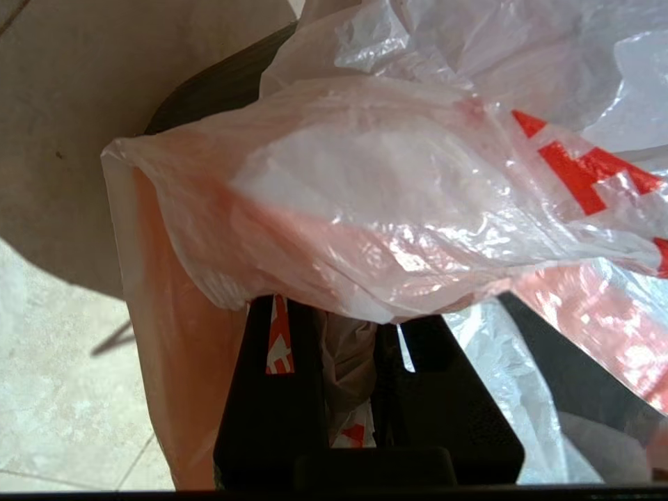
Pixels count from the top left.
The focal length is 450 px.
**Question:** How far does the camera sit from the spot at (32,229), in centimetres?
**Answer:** 33.2cm

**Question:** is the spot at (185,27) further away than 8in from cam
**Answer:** yes

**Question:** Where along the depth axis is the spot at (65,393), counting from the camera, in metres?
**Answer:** 0.375m

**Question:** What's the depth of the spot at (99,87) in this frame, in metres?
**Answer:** 0.341m

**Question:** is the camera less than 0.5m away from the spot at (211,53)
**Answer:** yes

